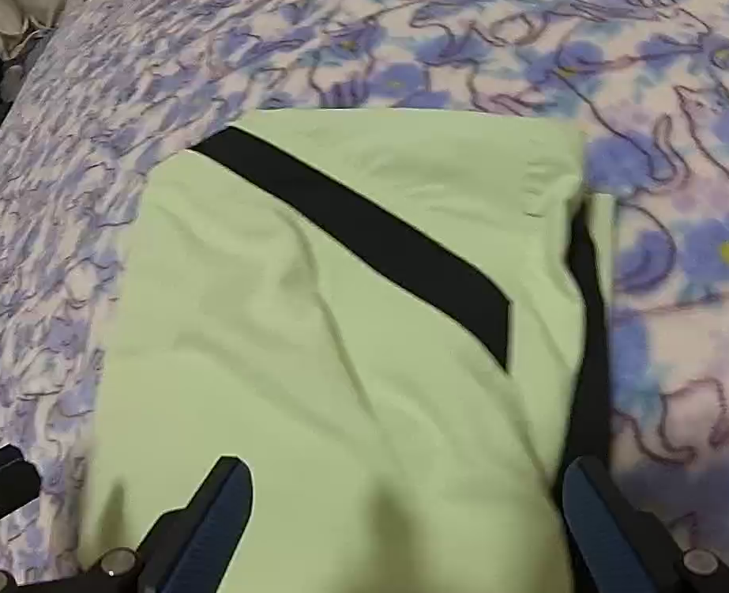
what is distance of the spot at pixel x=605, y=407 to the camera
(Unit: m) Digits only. 0.168
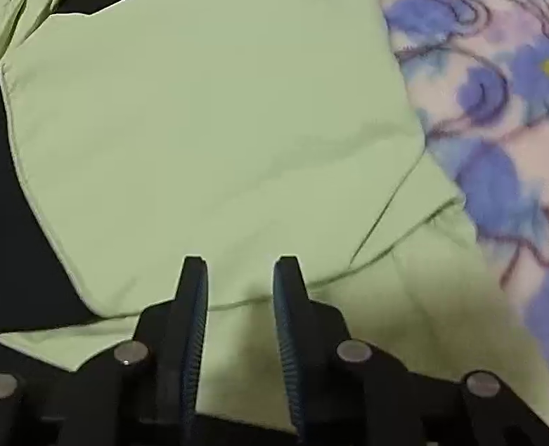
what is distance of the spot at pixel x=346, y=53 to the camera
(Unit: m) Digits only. 0.199
